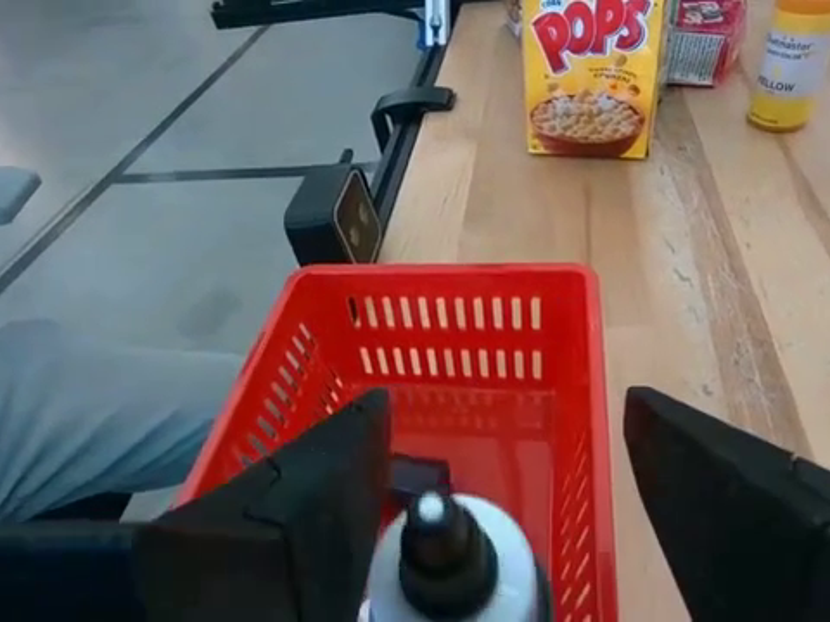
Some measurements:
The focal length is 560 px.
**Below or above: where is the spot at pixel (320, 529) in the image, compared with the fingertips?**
Below.

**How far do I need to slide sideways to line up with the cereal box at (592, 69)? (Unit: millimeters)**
64 millimeters right.

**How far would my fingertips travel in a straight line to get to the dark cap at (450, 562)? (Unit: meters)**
0.036 meters.

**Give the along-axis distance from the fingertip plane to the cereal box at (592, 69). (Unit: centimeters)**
23.6 centimeters.

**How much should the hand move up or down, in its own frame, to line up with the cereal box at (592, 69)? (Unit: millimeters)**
74 millimeters up.

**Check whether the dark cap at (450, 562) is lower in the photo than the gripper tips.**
Yes.

